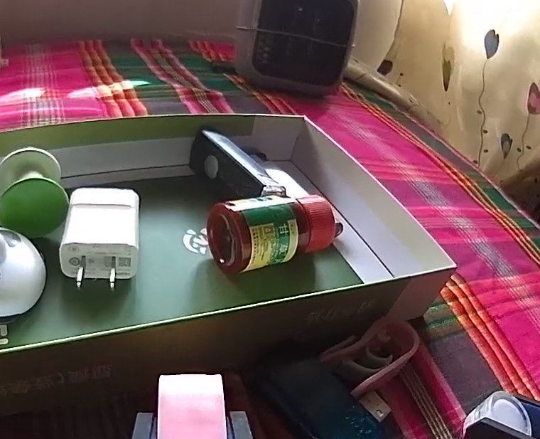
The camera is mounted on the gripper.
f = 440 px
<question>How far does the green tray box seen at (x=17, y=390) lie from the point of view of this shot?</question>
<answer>0.108 m from the camera.</answer>
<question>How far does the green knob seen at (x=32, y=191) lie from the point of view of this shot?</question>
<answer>0.169 m from the camera.</answer>
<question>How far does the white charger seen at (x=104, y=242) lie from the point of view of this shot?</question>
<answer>0.165 m from the camera.</answer>
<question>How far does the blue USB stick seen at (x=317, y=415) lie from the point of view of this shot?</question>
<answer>0.135 m from the camera.</answer>
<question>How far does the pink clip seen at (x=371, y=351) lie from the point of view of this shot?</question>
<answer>0.169 m from the camera.</answer>
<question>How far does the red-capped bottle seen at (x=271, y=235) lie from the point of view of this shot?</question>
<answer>0.186 m from the camera.</answer>
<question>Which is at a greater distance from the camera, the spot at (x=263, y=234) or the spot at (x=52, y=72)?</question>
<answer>The spot at (x=52, y=72) is more distant.</answer>
